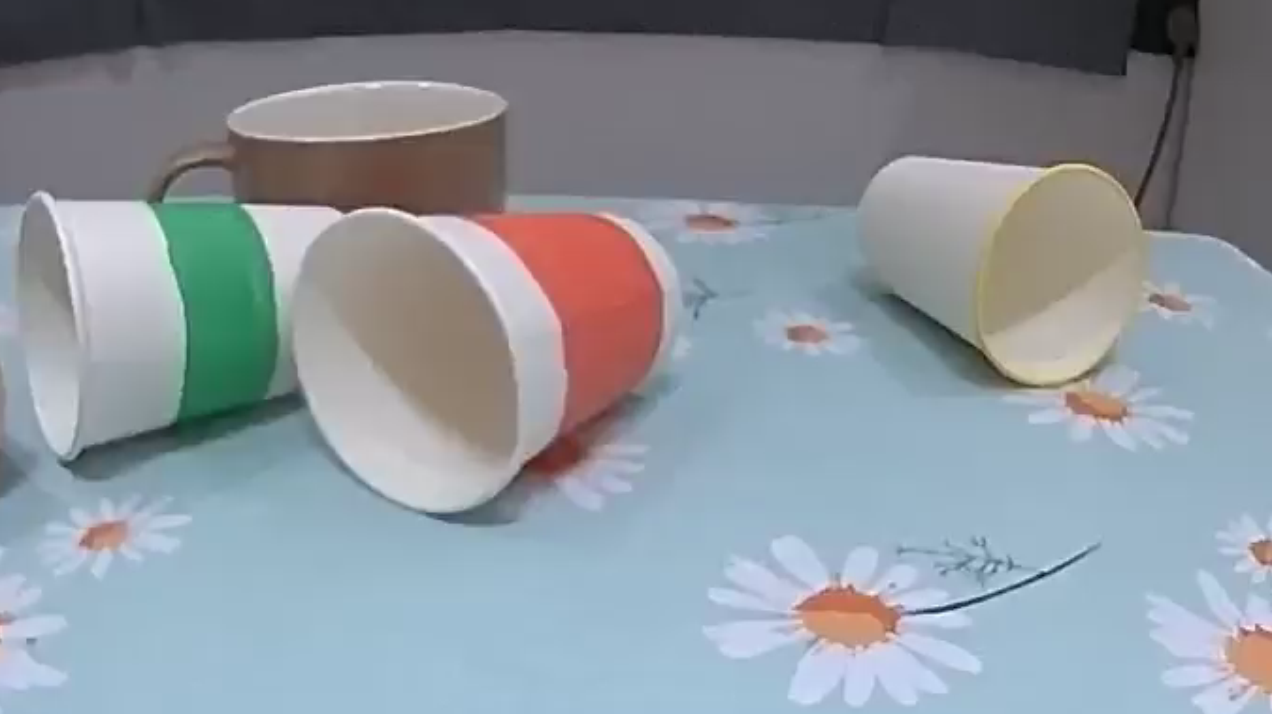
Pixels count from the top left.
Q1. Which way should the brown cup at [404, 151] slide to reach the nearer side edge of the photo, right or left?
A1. left

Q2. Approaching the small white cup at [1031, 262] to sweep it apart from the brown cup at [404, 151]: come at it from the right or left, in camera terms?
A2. left

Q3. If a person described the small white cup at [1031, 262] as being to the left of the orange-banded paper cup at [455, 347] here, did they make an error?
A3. yes

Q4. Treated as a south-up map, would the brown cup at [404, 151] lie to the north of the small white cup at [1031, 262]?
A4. no

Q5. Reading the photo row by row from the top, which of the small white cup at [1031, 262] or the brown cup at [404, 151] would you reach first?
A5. the brown cup

